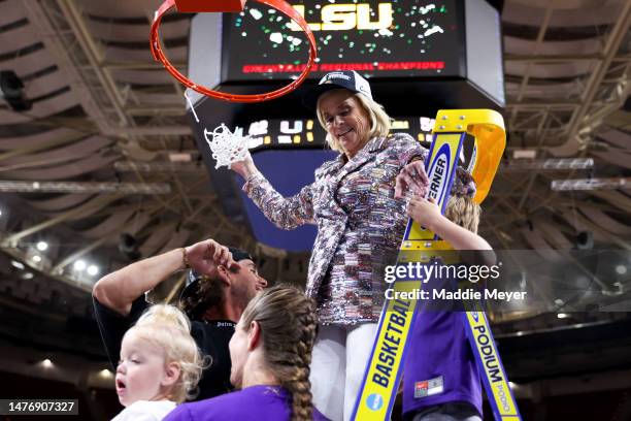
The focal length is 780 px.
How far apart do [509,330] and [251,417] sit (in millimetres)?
14251

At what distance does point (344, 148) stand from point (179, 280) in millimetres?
12297

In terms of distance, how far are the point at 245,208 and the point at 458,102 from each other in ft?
6.21

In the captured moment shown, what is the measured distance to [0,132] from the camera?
10.7 m

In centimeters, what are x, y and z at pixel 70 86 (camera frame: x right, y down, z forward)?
(-302, -153, 966)

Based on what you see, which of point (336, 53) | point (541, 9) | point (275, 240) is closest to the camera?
point (336, 53)

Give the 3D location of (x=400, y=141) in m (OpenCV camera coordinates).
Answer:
(0.27, -0.21, 2.44)

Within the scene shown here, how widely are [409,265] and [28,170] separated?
10.7m

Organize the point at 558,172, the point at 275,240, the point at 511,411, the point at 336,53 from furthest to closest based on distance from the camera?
the point at 558,172 > the point at 275,240 > the point at 336,53 > the point at 511,411

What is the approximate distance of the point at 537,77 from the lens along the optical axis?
995cm

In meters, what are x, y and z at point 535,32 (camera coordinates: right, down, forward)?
(2.54, -2.05, 9.02)

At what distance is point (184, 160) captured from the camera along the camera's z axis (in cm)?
1120

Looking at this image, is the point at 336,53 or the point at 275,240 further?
the point at 275,240

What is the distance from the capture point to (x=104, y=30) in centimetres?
880

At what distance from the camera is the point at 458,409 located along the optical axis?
2.03 m

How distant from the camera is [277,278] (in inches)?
680

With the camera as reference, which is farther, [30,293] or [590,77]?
[30,293]

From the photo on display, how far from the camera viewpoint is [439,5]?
4.88m

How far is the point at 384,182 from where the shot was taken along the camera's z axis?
2.38 metres

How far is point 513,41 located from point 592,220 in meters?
5.22

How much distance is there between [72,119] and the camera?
10.3 m

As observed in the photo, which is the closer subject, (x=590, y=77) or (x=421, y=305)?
(x=421, y=305)

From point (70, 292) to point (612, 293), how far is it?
12774 millimetres
